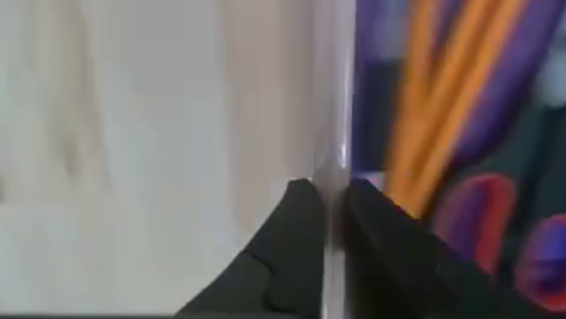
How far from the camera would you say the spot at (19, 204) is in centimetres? 19.2 cm
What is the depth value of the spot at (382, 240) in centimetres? 7.9 cm
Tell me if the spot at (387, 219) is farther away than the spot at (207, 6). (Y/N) N
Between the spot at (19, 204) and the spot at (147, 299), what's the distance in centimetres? 5.7 cm
